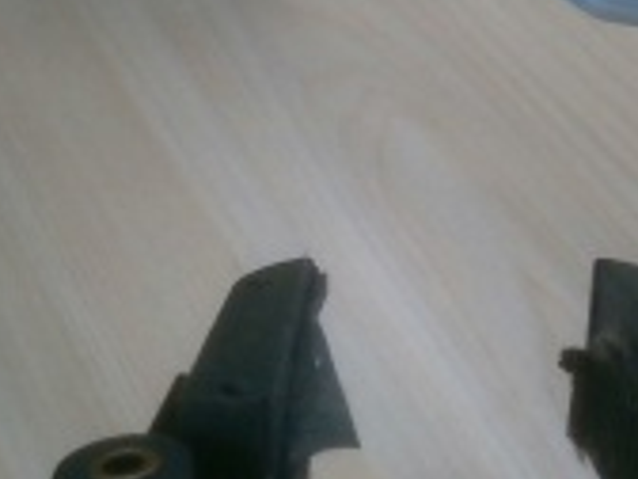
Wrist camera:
- pixel (131, 134) depth value (mm): 276
- pixel (525, 260) range from camera (mm): 244
- pixel (286, 184) vs pixel (624, 458) farther: pixel (286, 184)
- estimated depth of pixel (510, 317) (mm): 235
